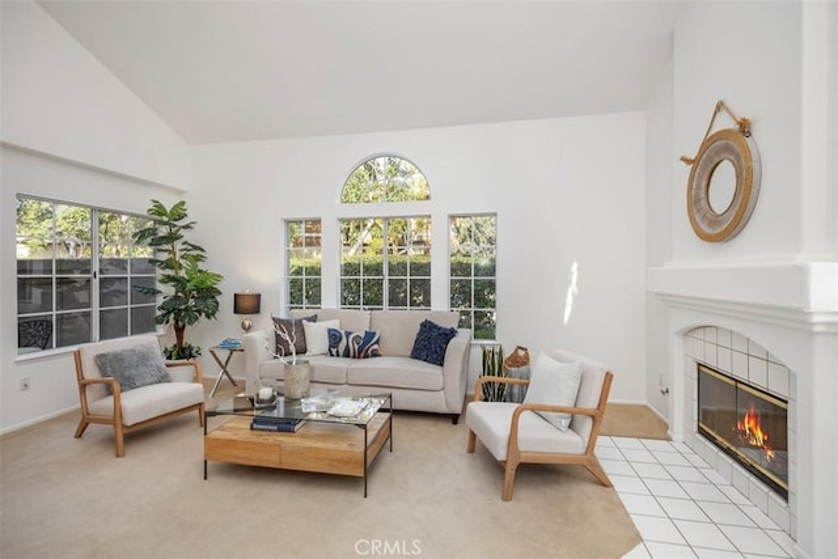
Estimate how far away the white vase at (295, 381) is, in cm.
295.3
